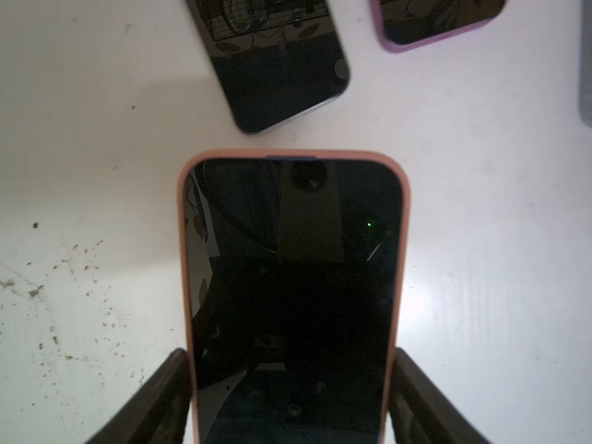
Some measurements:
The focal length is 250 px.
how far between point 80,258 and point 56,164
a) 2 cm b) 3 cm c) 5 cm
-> c
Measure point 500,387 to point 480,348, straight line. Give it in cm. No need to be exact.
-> 3 cm
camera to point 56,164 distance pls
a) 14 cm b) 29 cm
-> a
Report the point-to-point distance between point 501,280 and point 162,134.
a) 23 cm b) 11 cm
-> a
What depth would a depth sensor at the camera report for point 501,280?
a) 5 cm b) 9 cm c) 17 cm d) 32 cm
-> c
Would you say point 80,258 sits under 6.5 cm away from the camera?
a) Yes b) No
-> b
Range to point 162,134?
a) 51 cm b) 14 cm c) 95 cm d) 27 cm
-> b
